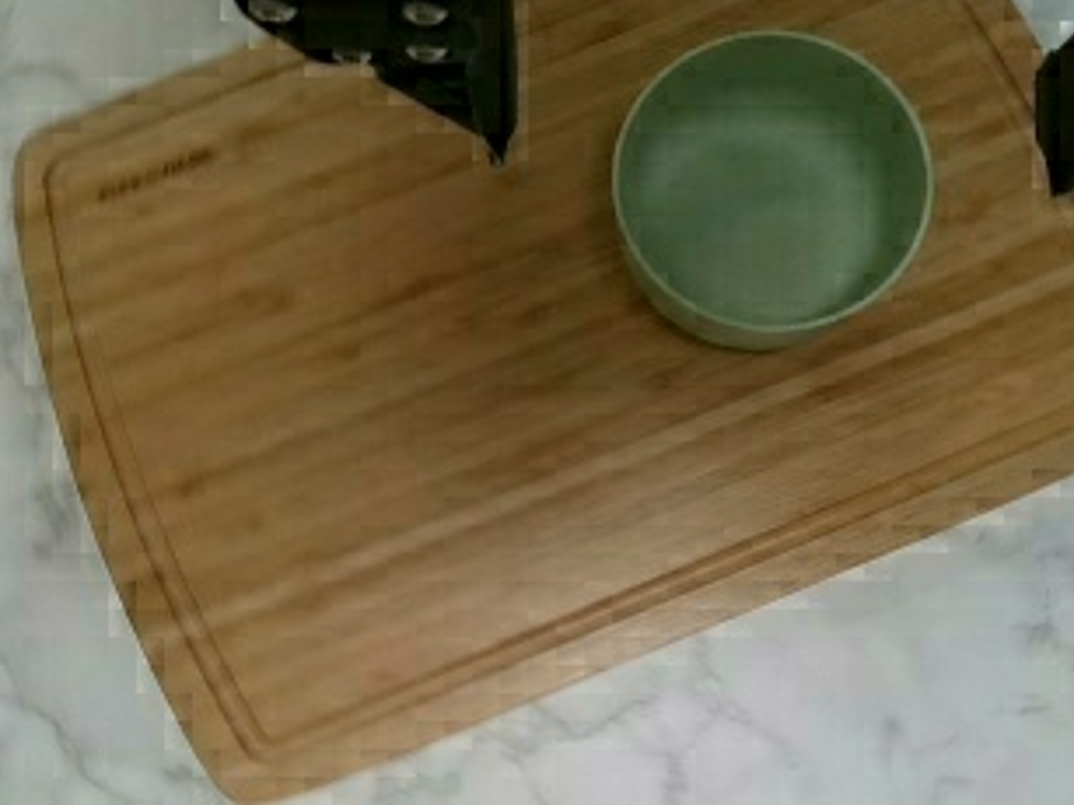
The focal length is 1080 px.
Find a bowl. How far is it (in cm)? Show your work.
Location: (771, 148)
Endpoints: (623, 236), (922, 136)
Apparent size = √((922 - 623)² + (236 - 136)²) = 315 px
Real size ≈ 11.6 cm
Distance from the camera = focal length · real size / apparent size = 1080 · 11.6 / 315 = 39.8 cm
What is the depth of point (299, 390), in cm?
42.7
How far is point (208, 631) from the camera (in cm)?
41.0
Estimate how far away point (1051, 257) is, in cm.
43.9
